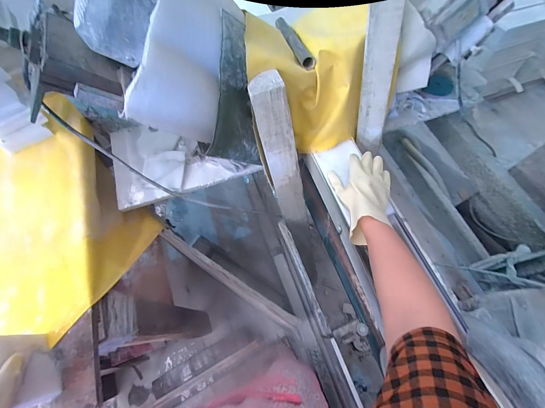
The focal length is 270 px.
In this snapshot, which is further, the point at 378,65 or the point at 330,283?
the point at 330,283

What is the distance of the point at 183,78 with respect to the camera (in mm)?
423

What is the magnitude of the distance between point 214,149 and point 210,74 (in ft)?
0.436

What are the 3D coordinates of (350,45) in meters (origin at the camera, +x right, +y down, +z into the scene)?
(0.148, -0.299, 0.500)

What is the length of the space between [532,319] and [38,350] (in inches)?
43.52

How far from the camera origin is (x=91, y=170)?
2.056 ft

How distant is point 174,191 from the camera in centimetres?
65.2

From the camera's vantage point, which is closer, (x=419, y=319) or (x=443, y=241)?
(x=419, y=319)

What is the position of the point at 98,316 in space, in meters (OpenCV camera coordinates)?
(-0.314, 0.204, 0.480)

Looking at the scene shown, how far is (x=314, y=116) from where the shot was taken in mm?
599

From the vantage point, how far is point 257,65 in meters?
0.485

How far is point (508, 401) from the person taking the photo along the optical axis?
431mm

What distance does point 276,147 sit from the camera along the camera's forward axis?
55.3 centimetres

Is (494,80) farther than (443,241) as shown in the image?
Yes

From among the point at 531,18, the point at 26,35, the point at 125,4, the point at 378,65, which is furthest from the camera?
the point at 531,18

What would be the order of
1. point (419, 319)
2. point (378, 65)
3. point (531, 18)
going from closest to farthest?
point (419, 319)
point (378, 65)
point (531, 18)

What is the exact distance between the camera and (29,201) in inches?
22.72

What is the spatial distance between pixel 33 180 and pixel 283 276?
0.814m

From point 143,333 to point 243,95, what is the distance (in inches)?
23.32

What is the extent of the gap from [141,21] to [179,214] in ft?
3.702

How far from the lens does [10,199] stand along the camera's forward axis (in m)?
0.592

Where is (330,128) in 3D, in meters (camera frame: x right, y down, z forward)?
(0.128, -0.164, 0.580)

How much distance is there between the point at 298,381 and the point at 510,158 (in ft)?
6.082
